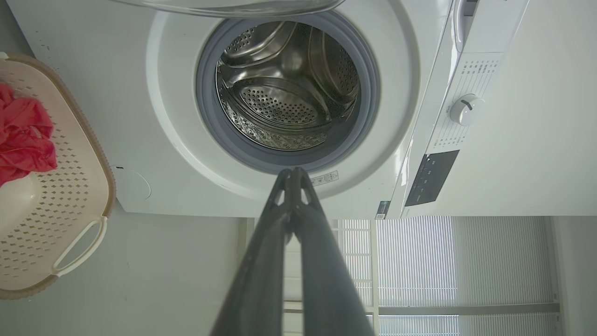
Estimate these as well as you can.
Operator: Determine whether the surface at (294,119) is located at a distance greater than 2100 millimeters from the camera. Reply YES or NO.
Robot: NO
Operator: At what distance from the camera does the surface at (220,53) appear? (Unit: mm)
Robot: About 400 millimeters.
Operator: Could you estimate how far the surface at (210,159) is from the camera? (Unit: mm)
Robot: Its depth is about 516 millimeters.
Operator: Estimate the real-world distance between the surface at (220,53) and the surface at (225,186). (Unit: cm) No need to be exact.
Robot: Just about 29 centimeters.
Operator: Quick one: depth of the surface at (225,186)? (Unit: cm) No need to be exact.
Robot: The depth is 55 centimeters.
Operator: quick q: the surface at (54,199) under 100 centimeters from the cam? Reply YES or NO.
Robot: YES
